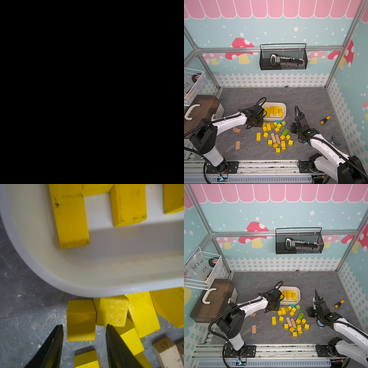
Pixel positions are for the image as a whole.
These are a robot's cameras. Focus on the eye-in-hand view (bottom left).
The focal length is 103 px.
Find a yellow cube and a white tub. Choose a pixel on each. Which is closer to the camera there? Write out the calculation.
Yellow cube: at (81, 320), depth: about 10.1 cm
White tub: at (46, 274), depth: about 5.6 cm
Depths: 5.6 < 10.1
Answer: white tub
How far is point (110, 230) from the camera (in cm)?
11.5
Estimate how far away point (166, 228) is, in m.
0.119
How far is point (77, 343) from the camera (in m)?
0.137
